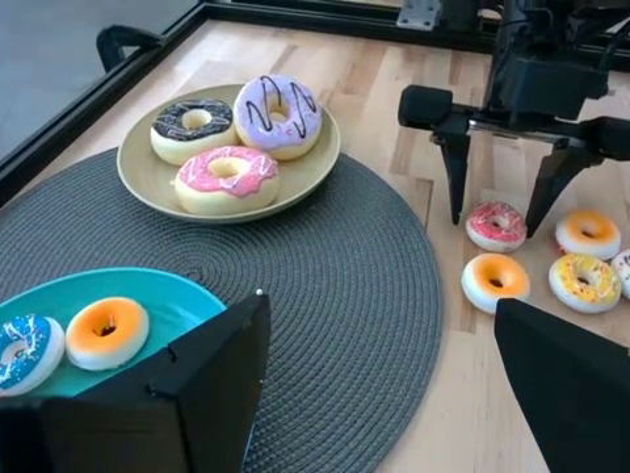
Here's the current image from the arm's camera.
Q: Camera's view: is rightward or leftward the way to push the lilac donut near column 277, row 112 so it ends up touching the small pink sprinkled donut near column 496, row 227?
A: rightward
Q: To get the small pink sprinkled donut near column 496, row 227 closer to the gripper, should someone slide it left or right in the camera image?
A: left
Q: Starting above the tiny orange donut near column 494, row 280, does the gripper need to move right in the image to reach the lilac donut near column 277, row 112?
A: no
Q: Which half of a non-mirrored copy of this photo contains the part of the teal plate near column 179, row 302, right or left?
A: left
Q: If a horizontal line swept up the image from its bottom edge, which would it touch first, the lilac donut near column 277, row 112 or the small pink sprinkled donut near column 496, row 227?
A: the small pink sprinkled donut
